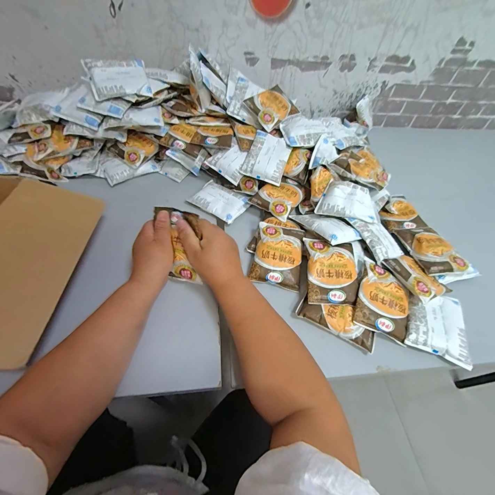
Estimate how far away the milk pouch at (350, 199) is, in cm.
51.7
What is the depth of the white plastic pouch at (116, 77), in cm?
54.3
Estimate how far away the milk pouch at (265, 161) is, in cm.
57.7
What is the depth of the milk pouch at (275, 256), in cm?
48.0
